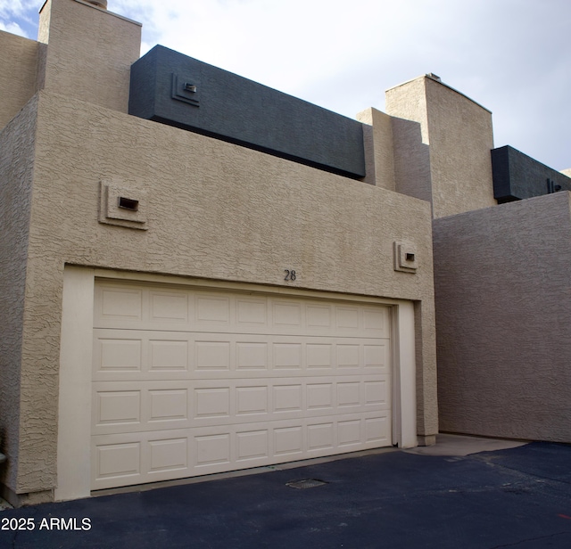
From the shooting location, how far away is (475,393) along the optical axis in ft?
34.9

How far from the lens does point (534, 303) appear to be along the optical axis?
32.9 feet

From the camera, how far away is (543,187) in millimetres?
15508

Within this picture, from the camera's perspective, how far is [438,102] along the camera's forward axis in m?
13.7

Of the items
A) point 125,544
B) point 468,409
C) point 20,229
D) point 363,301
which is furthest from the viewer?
point 468,409

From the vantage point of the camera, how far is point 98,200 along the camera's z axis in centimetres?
614

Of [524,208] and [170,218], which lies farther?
[524,208]

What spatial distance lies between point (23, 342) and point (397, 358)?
5783mm

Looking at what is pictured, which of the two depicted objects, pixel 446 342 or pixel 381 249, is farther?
pixel 446 342

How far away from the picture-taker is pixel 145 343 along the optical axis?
6.59 meters

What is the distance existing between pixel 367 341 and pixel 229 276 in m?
2.93

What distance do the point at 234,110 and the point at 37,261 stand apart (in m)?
5.78

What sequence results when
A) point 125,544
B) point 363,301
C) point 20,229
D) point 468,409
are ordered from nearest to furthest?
point 125,544
point 20,229
point 363,301
point 468,409

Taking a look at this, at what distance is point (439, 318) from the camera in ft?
37.3

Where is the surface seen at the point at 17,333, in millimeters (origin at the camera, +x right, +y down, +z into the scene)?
(-2615, 579, 5574)

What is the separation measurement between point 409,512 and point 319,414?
2.63 metres

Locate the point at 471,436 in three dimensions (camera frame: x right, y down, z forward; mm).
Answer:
(3476, 3026, 10680)

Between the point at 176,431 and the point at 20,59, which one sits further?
the point at 20,59

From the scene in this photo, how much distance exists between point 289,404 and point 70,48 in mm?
6895

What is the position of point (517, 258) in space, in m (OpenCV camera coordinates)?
(4.21, -0.28, 10.34)

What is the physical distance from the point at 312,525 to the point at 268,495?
1.04 m

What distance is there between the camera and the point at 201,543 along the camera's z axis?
475cm

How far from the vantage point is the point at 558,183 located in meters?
16.3
